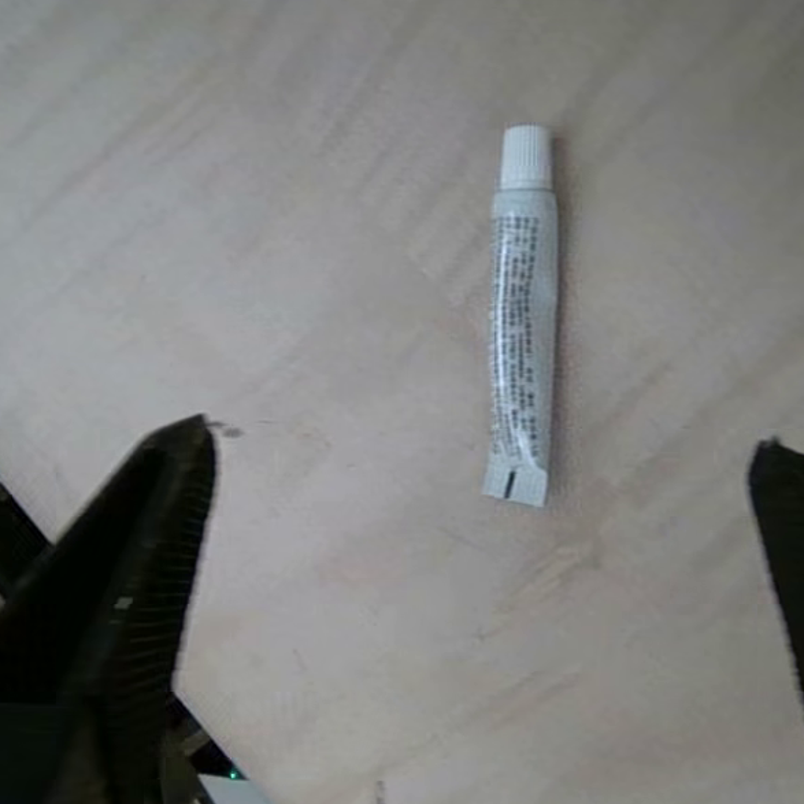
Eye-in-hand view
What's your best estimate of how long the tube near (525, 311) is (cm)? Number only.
7.5

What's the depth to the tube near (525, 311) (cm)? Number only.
17.6

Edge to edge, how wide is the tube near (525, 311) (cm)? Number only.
1.4

